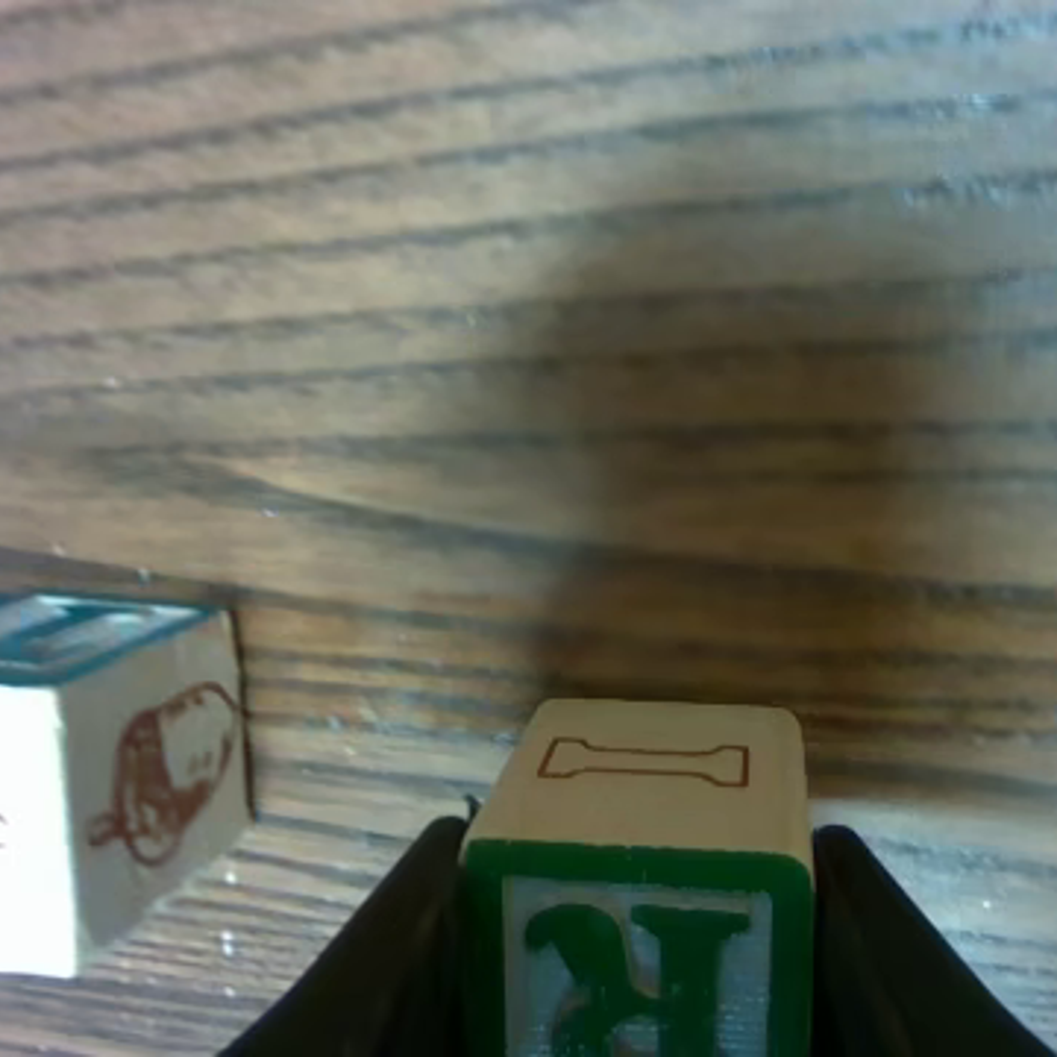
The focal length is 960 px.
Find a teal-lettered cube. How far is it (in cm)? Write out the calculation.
Position in the image: (635, 850)
Edges: (465, 879), (811, 879)
Size in the image = 811 - 465 = 346 px
Physical size ≈ 2.8 cm
Depth = focal length · physical size / size in the image = 960 · 2.8 / 346 = 7.8 cm
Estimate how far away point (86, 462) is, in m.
0.115
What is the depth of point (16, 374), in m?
0.114
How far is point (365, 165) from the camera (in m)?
0.103
